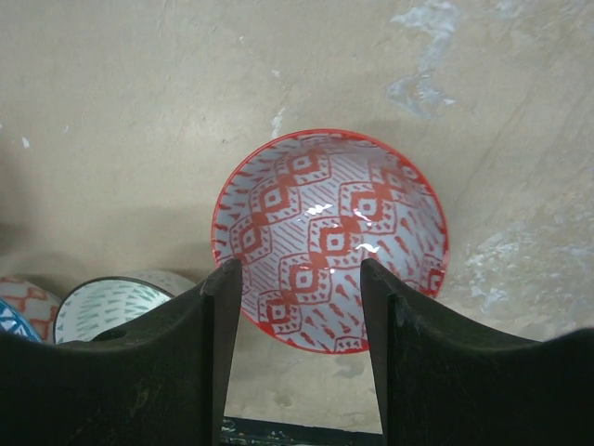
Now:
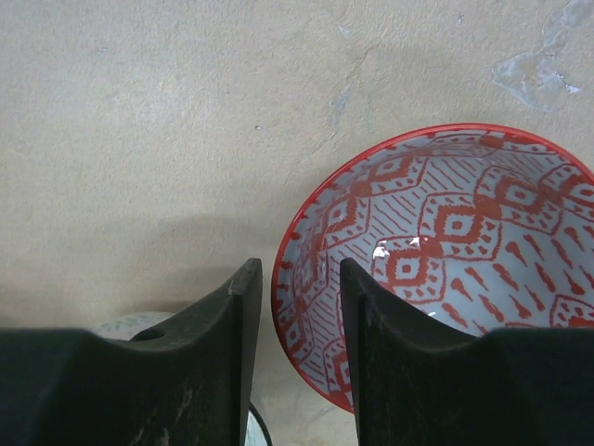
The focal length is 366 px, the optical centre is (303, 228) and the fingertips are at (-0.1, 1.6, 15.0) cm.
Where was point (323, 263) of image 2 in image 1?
[266, 235]
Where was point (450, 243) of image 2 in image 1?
[364, 222]
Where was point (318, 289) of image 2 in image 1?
[262, 253]
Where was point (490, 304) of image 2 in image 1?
[394, 267]
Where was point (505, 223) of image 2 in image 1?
[396, 203]
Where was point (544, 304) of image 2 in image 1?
[419, 262]
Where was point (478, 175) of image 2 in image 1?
[367, 167]
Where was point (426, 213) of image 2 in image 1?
[343, 198]
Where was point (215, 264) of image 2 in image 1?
[202, 240]
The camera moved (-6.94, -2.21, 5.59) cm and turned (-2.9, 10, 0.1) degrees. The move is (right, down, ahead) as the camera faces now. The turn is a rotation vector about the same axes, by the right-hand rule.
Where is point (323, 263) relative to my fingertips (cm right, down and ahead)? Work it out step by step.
Same point in image 1: (266, 235)
Lens distortion: small
Corrected for the turn = (266, 235) rotated by (2.9, -10, -0.1) degrees = (200, 216)
Parallax in x = 200 - 323 = -123 px
Pixels from centre = 200 - 303 = -103 px
Depth = (focal length * move right - pixels from centre * move ahead) / parallax = (366 * (-6.94) - (-103) * 5.59) / (-123) = (-2540.04 - (-575.77)) / (-123) = -1964.27 / (-123) = 16.0 cm
Right of the camera = (x - centre x) * depth / focal length = (323 - 303) * 16.0 / 366 = 0.9 cm
Down from the camera = (y - centre y) * depth / focal length = (263 - 228) * 16.0 / 366 = 1.5 cm
Offset = (right, down, depth) - fingertips = (0.9, 1.5, 16.0) - (-0.1, 1.6, 15.0) = (1.0, -0.1, 1.0) cm
If I closed now, would that point be between the fingertips? maybe
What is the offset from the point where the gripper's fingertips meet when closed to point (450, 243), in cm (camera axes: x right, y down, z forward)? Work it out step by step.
Same point in image 1: (364, 222)
Lens distortion: small
Corrected for the turn = (364, 222) rotated by (2.9, -10, -0.1) degrees = (300, 204)
Parallax in x = 300 - 450 = -150 px
Pixels from centre = 300 - 303 = -3 px
Depth = (focal length * move right - pixels from centre * move ahead) / parallax = (366 * (-6.94) - (-3) * 5.59) / (-150) = (-2540.04 - (-16.77)) / (-150) = -2523.27 / (-150) = 16.8 cm
Right of the camera = (x - centre x) * depth / focal length = (450 - 303) * 16.8 / 366 = 6.7 cm
Down from the camera = (y - centre y) * depth / focal length = (243 - 228) * 16.8 / 366 = 0.7 cm
Offset = (right, down, depth) - fingertips = (6.7, 0.7, 16.8) - (-0.1, 1.6, 15.0) = (6.8, -0.9, 1.8) cm
If I closed now, would that point be between the fingertips? no
